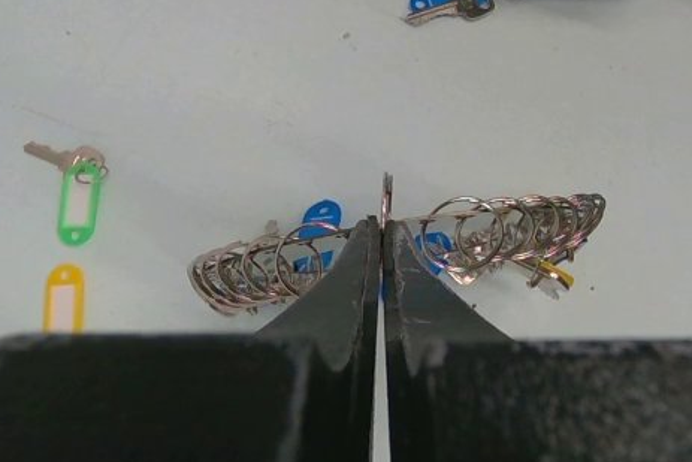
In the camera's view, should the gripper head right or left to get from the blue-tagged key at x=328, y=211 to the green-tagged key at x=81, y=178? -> Left.
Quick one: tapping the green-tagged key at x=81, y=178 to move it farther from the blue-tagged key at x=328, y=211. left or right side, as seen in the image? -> Right.
